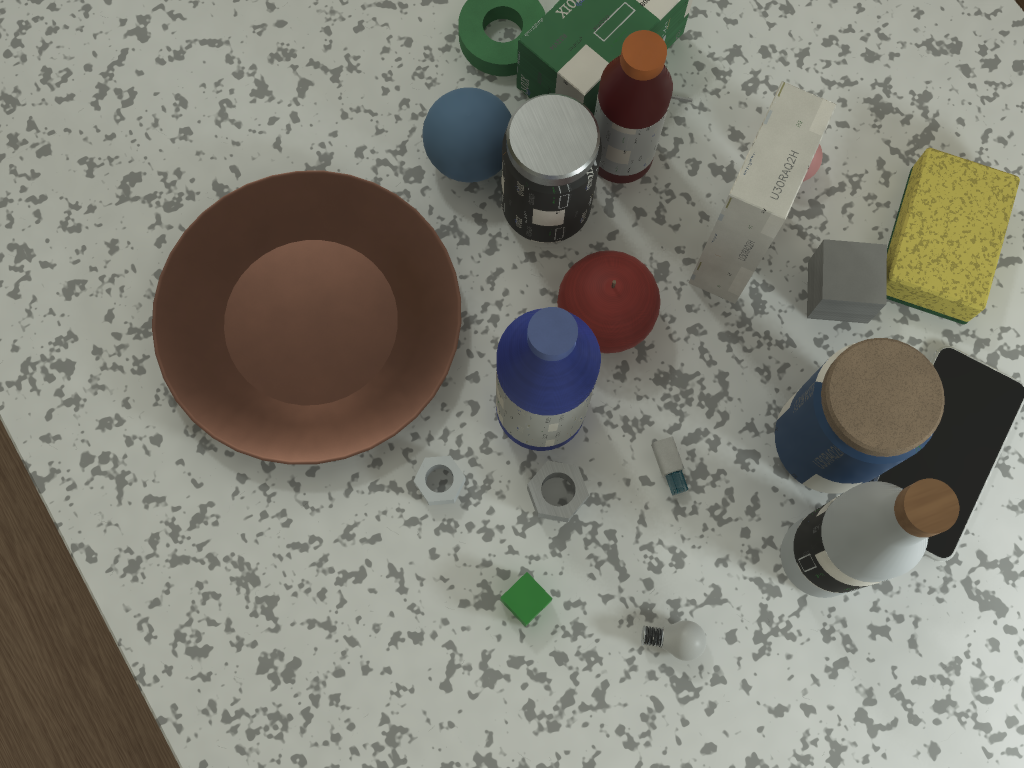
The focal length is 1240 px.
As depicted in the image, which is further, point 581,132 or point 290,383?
point 290,383

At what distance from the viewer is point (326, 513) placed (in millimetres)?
894

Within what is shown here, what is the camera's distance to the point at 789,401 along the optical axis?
2.915 ft

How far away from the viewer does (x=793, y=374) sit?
925mm

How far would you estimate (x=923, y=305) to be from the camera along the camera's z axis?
92.8cm

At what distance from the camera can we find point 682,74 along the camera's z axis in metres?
0.987

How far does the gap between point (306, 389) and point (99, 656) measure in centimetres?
89.2

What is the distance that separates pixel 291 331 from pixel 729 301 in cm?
33.1

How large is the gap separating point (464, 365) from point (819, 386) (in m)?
0.266

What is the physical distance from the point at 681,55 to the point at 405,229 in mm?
268

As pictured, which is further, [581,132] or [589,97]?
[589,97]

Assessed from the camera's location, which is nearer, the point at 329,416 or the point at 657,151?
the point at 329,416

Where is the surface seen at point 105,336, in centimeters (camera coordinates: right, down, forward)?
(-30.4, -3.6, 92.5)

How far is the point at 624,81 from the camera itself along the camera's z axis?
83.5 centimetres

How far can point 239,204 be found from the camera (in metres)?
0.932

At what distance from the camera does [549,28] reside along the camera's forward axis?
914 mm

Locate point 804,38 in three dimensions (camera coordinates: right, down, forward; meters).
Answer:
(0.236, -0.279, 0.996)

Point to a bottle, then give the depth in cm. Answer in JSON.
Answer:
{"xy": [545, 377], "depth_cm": 75.7}
